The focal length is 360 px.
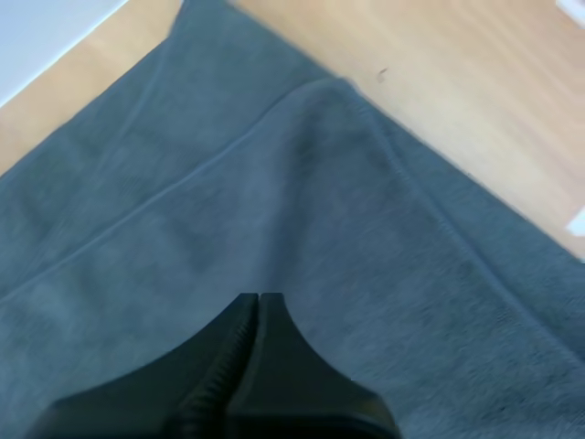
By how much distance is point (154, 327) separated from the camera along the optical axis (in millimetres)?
199

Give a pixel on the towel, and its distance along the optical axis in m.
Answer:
[302, 238], 0.207 m

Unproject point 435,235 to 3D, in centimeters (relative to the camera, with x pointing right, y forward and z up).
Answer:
(8.2, 21.0, -1.2)

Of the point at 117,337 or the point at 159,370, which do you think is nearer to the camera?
the point at 159,370

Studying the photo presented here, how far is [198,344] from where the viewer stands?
0.265 ft

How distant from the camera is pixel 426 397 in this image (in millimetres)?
200

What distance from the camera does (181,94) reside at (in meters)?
0.213

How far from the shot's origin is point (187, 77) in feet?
0.696

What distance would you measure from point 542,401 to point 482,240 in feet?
0.312

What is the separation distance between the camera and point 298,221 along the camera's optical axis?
8.21 inches

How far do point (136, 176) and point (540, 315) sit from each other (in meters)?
0.249

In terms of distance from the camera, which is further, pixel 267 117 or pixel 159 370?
pixel 267 117

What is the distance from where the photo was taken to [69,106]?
0.215m

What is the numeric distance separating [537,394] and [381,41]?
0.230 m

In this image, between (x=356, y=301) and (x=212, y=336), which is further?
(x=356, y=301)

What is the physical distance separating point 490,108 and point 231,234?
180 mm

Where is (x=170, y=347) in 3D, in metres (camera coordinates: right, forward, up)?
(-0.071, 0.198, -0.074)

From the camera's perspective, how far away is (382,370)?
0.200m
